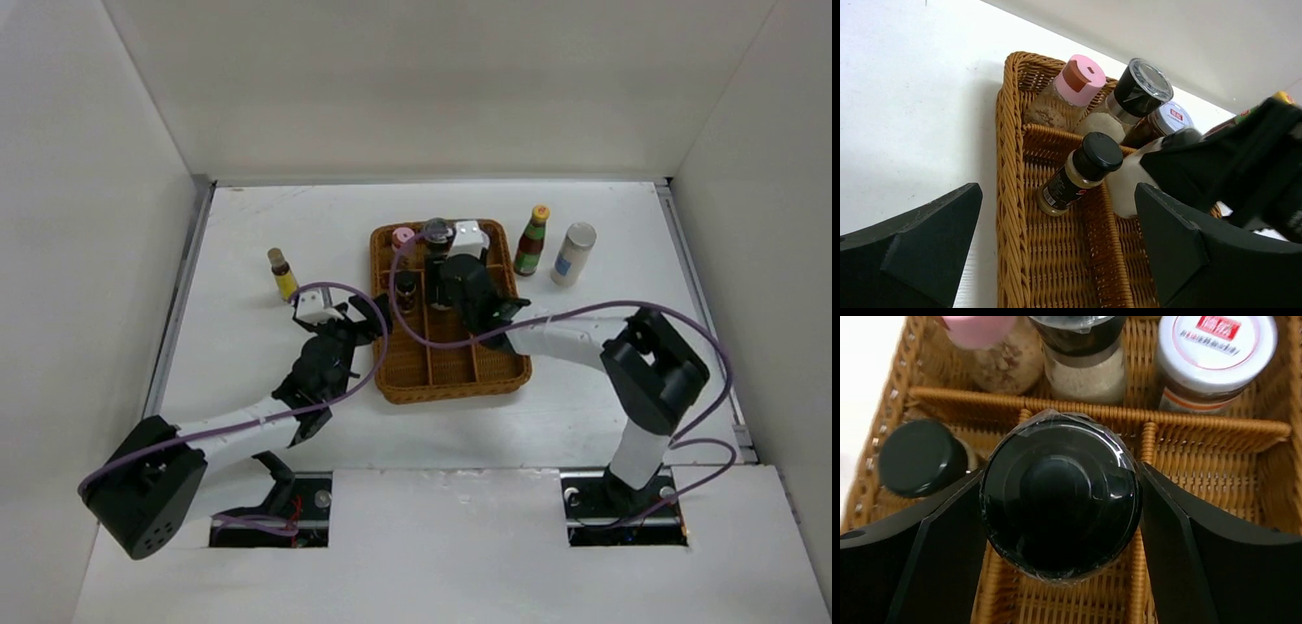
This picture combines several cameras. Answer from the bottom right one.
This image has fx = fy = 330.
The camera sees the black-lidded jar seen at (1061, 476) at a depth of 0.106 metres.
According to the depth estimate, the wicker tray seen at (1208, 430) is 0.212 metres from the camera.
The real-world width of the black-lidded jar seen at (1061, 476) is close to 0.055 metres.
